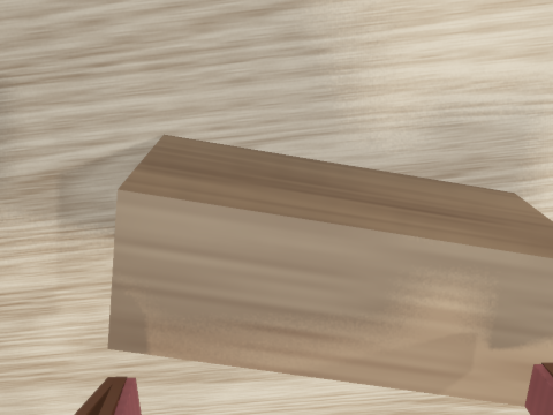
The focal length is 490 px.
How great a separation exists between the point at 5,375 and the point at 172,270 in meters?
0.117

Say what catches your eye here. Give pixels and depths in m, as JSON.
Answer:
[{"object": "block", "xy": [343, 273], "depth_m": 0.113}]

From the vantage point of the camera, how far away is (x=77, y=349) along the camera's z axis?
0.180 m

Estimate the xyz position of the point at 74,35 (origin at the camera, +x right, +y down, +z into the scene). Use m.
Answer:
(-0.057, -0.049, 0.140)

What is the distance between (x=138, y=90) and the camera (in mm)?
146

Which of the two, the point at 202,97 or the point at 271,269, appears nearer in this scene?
the point at 271,269

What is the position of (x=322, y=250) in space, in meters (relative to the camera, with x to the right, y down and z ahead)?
(0.010, 0.010, 0.110)

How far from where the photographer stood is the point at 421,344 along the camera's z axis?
12.0cm

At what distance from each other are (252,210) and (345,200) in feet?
0.092

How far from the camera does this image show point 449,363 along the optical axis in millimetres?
122

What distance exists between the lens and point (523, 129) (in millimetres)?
152

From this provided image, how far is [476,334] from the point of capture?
0.391 feet

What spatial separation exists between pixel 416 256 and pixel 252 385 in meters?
0.103

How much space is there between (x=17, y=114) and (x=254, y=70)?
7.2cm

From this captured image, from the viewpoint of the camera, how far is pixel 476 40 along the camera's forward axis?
0.142 meters

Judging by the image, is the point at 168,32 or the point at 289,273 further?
the point at 168,32

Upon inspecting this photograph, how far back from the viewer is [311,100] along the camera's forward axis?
148 mm
